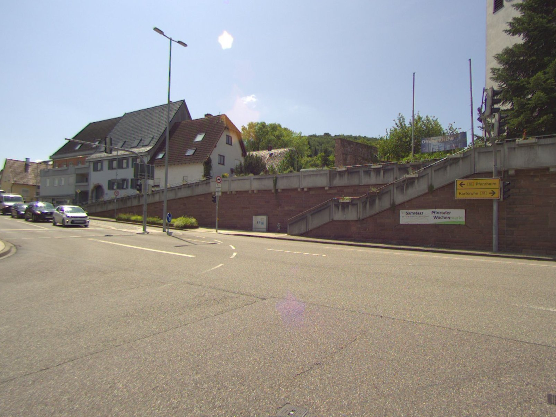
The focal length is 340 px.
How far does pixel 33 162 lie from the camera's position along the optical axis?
7168cm

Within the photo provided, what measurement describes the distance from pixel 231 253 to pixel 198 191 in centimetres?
2385

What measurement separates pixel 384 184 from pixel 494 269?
12.1m

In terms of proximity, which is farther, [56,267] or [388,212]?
[388,212]

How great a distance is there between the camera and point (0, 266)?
27.4 feet

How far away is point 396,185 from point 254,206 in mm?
13727

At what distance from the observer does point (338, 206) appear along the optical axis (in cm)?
2291

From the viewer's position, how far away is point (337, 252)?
12588mm

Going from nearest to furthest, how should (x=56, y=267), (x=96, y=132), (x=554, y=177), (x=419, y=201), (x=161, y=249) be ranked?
(x=56, y=267), (x=161, y=249), (x=554, y=177), (x=419, y=201), (x=96, y=132)

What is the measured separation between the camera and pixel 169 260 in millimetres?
9904

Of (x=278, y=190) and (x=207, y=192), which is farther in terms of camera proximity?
(x=207, y=192)

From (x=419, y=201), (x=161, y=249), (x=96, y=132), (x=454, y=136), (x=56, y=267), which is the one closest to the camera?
(x=56, y=267)

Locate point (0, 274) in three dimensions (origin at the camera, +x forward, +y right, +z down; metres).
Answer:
(7.28, -5.89, 1.35)

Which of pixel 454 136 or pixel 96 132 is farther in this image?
pixel 96 132

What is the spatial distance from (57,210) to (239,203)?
14.2 m

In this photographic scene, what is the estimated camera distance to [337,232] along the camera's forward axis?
75.7 ft

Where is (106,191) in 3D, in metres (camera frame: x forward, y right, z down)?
(49.81, -24.92, -2.40)

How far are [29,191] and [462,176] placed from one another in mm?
77484

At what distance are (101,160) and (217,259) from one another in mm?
47781

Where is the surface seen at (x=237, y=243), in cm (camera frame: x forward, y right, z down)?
(1532, -179, 151)

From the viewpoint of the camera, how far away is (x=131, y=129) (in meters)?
51.6

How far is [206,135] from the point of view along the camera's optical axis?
142 ft

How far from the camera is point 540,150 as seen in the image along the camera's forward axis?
16.1 metres
